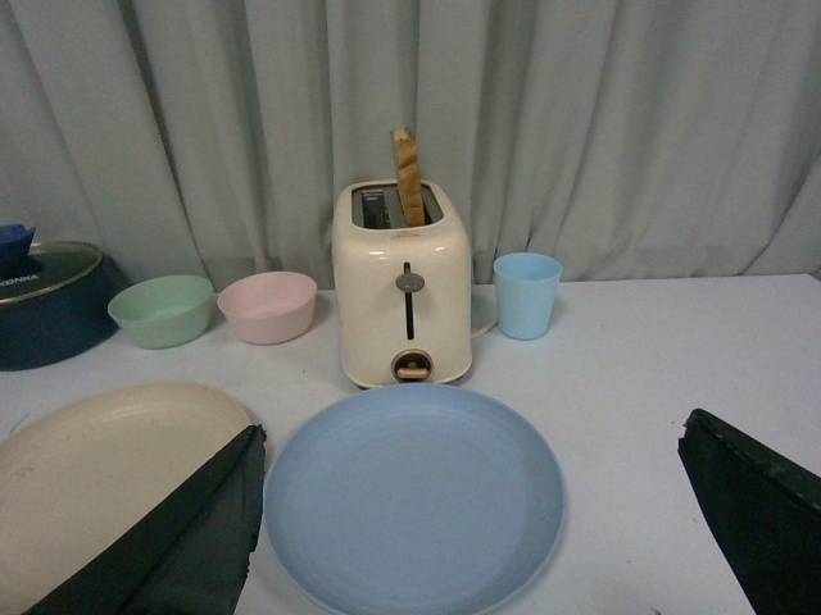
What is the current distance between the fingertips and the cream toaster? [centimeters]
33.5 cm.
State the lateral offset of the plate located at (414,499) with respect to the gripper tips. [centimeters]
Left by 0.6 cm.
How far is the plate located at (414,499) in front of your fingers, counting only the direction they point? [centimeters]
19.7 cm.
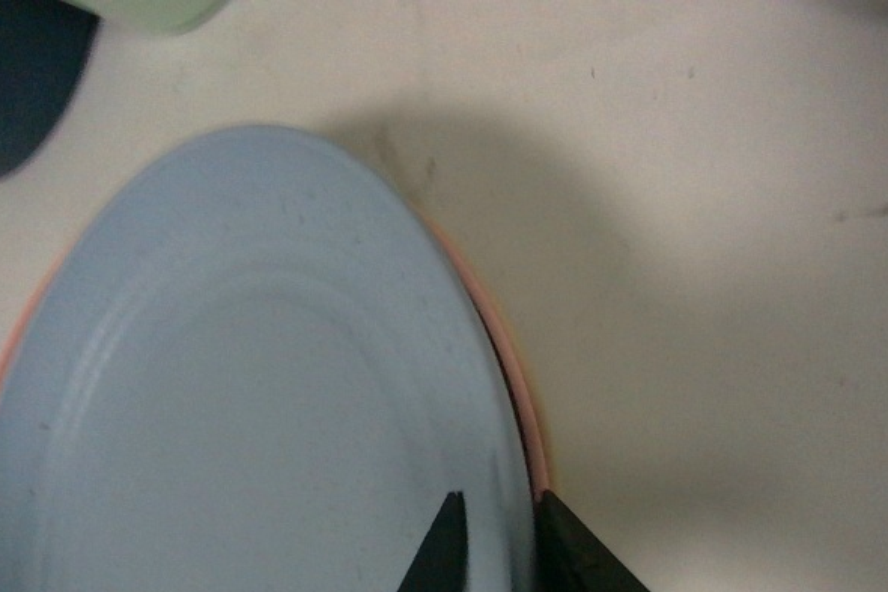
What is the current distance between the fingertips and the plate located at (252,390)? [centimeters]
8.8 cm.
